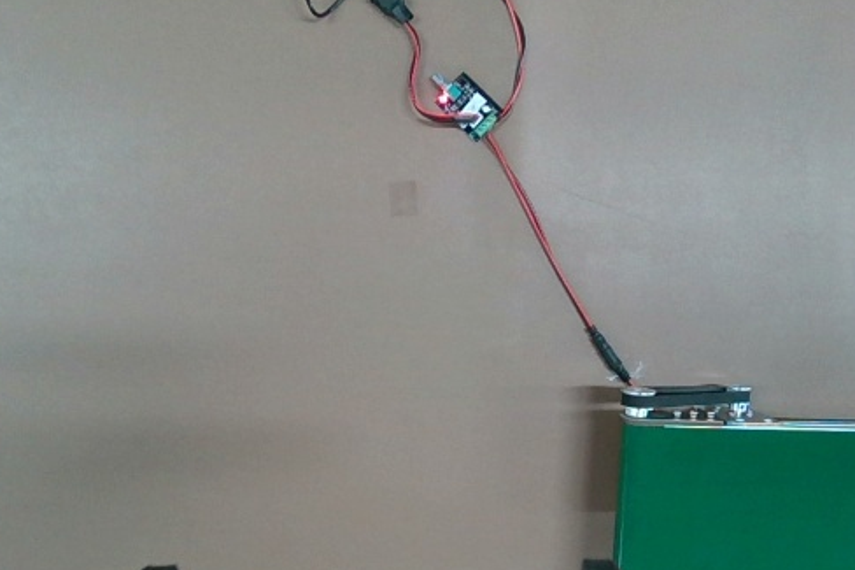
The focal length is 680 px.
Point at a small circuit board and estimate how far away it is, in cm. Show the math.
Position in the image: (459, 95)
Edges: (437, 74), (491, 127)
Size in pixels = sqrt((491 - 437)^2 + (127 - 74)^2) = 76 px
Real size ≈ 6.4 cm
Depth = focal length * real size / size in pixels = 680 * 6.4 / 76 = 57.3 cm
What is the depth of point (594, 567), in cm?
14.3
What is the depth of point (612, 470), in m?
0.625
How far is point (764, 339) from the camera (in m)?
0.619
